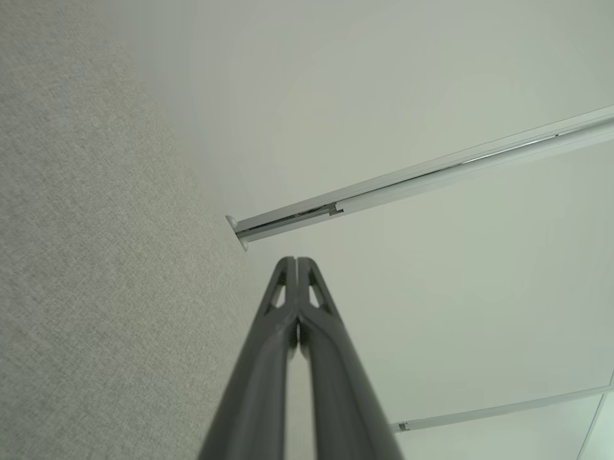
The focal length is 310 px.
### Let me know the depth of the thinner strip at (533, 405).
Around 115.2 cm.

### i need the depth for the metal rail at (456, 165)
Roughly 73.7 cm from the viewpoint.

### How far is the spot at pixel (453, 252) from me, looking through this camera?
Roughly 84.4 cm from the viewpoint.

